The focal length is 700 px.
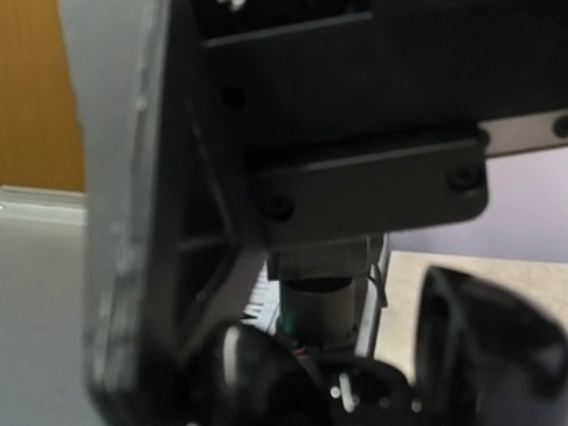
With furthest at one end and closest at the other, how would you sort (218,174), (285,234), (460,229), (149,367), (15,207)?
(15,207)
(460,229)
(285,234)
(218,174)
(149,367)

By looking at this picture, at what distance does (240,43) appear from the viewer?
0.13 metres

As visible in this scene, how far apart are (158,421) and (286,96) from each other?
0.246 feet

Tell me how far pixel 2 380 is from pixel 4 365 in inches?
0.82

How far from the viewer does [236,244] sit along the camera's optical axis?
12.3cm

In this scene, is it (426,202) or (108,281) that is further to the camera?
(426,202)

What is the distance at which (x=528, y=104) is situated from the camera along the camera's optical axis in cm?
13.2

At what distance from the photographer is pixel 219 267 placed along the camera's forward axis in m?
0.11

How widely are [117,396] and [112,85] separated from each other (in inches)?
1.72

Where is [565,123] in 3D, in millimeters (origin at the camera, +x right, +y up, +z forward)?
(57, 18, 135)

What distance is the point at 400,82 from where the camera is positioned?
13.0cm

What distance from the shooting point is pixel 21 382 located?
543 millimetres

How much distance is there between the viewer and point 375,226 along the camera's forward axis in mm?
142

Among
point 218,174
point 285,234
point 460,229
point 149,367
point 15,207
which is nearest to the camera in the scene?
point 149,367

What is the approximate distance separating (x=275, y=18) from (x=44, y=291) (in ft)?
1.96

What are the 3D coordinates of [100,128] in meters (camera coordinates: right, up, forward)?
(-0.024, 0.011, 0.090)

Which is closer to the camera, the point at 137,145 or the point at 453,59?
the point at 137,145

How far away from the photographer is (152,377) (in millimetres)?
75

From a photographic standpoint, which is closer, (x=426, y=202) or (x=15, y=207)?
(x=426, y=202)

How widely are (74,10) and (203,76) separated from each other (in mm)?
24

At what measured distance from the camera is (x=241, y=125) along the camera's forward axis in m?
0.14

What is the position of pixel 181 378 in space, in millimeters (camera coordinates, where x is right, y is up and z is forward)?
(-13, -20, 84)

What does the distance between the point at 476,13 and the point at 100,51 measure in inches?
2.61
